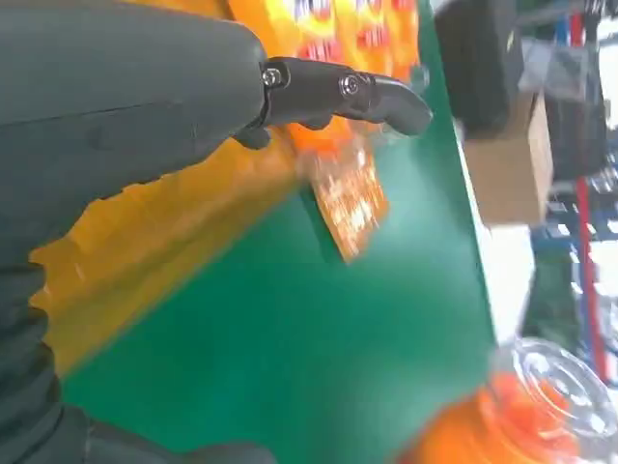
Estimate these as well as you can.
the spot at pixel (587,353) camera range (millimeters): 1961
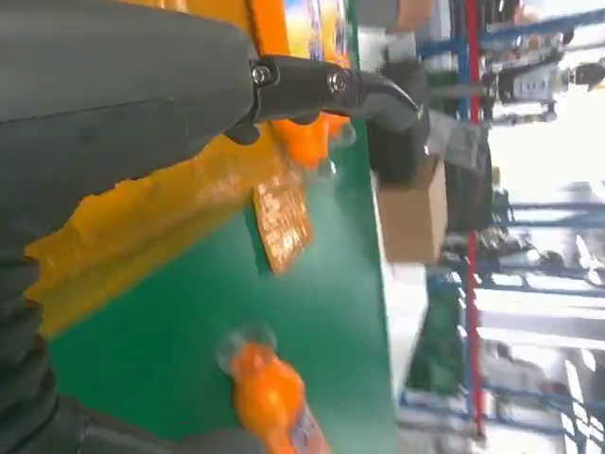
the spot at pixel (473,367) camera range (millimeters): 2210
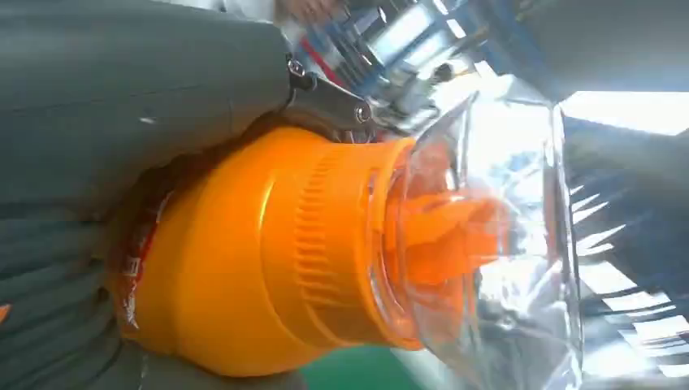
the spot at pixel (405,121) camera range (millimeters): 3049
